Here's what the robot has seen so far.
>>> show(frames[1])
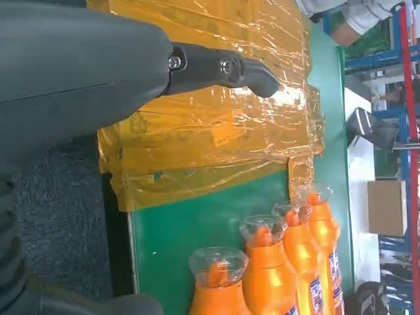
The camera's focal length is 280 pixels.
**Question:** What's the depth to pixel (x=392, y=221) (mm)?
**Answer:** 1063

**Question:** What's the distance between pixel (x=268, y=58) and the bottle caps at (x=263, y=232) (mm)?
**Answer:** 276

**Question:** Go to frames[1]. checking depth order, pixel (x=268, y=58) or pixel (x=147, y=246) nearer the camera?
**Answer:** pixel (x=147, y=246)

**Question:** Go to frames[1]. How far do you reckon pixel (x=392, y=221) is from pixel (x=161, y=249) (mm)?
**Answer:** 1099

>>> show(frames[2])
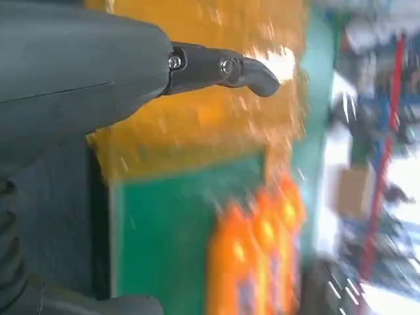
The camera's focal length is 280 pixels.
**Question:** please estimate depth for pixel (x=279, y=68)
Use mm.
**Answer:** 517

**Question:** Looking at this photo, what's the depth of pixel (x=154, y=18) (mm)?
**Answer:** 280

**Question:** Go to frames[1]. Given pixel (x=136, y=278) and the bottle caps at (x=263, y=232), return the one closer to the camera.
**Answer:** pixel (x=136, y=278)

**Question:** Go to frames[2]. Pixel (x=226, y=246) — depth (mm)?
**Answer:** 382

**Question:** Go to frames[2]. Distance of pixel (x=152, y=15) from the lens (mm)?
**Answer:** 279

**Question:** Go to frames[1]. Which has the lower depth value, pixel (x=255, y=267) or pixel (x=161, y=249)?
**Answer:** pixel (x=161, y=249)

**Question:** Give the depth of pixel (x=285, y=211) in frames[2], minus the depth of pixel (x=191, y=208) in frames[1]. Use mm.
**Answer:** 183

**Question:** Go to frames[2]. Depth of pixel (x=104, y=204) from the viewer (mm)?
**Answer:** 275

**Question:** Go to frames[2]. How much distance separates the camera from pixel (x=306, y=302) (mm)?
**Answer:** 826

